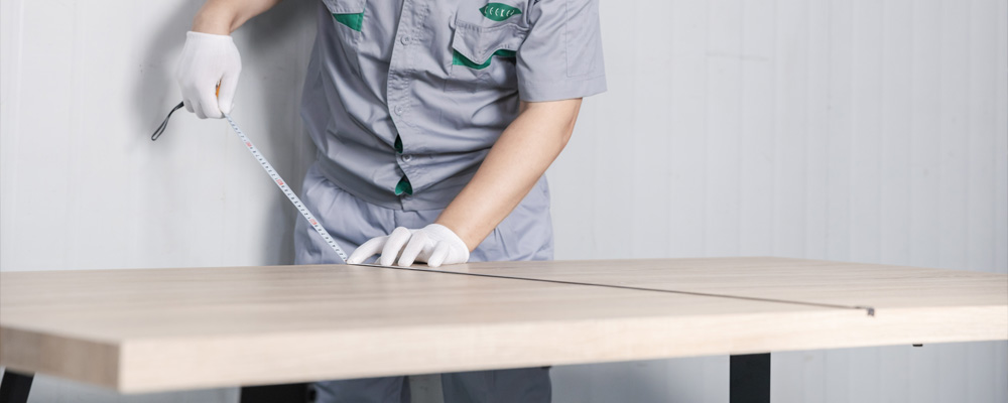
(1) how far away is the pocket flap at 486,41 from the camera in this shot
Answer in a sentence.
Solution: The estimated depth of the pocket flap at 486,41 from the camera is 216 cm.
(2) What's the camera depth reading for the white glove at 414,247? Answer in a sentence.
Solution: The distance from the camera to the white glove at 414,247 is 189 cm.
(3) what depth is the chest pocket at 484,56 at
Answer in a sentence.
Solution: The picture puts the chest pocket at 484,56 at a depth of 217 cm.
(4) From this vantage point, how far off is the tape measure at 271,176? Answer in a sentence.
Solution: From the lens, the tape measure at 271,176 is about 214 cm away.
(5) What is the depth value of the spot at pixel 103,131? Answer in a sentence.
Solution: Along the camera's viewing axis, the spot at pixel 103,131 is 218 cm out.
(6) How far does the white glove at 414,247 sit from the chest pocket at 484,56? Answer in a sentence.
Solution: The distance of the chest pocket at 484,56 from the white glove at 414,247 is about 42 cm.
